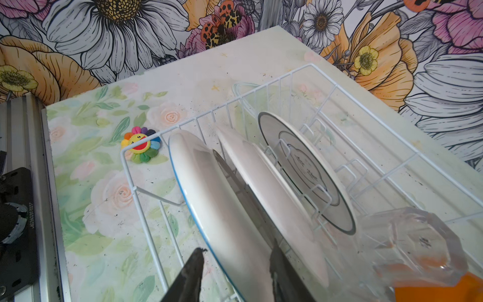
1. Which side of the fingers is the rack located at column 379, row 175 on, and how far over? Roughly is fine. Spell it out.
right by eleven inches
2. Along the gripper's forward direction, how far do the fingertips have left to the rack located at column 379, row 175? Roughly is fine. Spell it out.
nine inches
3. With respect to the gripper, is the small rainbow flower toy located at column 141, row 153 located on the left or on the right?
left
